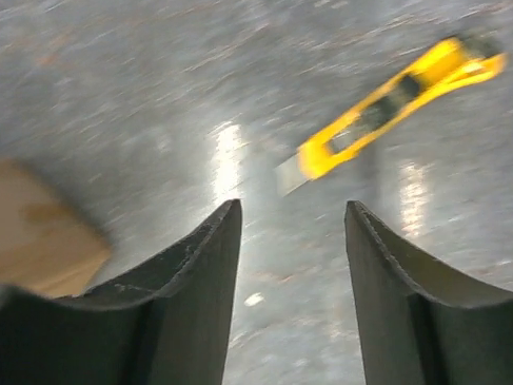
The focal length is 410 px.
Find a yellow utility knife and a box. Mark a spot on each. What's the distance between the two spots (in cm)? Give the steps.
Yellow utility knife: at (462, 60), depth: about 23.2 cm
Box: at (24, 239), depth: about 23.3 cm
Difference in the image plane: about 27.0 cm
Depth difference = 23.3 - 23.2 = 0.1 cm
Distance = sqrt(difference in the image plane^2 + depth difference^2) = sqrt(27.0^2 + 0.1^2) = 27.0 cm
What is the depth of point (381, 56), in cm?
24.7
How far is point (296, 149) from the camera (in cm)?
25.9
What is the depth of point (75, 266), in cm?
25.0
